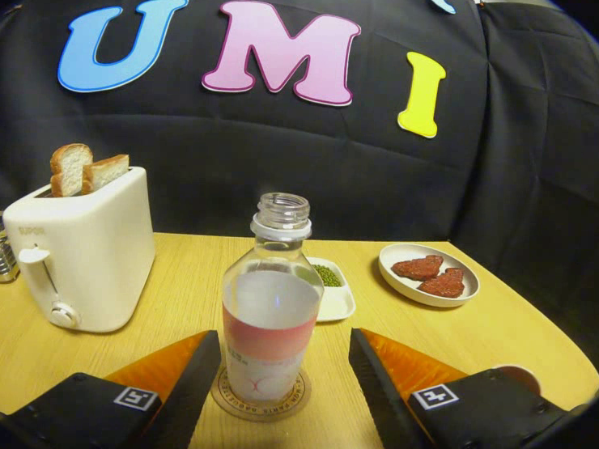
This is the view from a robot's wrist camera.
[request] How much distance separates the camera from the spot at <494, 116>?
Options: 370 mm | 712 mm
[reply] 712 mm
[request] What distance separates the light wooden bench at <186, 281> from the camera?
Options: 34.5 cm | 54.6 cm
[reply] 34.5 cm
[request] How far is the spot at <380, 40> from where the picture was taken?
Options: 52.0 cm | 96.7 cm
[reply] 52.0 cm
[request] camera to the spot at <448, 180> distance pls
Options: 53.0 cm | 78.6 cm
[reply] 78.6 cm
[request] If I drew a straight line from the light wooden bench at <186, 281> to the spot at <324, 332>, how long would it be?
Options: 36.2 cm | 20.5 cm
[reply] 20.5 cm
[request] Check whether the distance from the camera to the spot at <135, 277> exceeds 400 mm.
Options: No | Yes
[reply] No
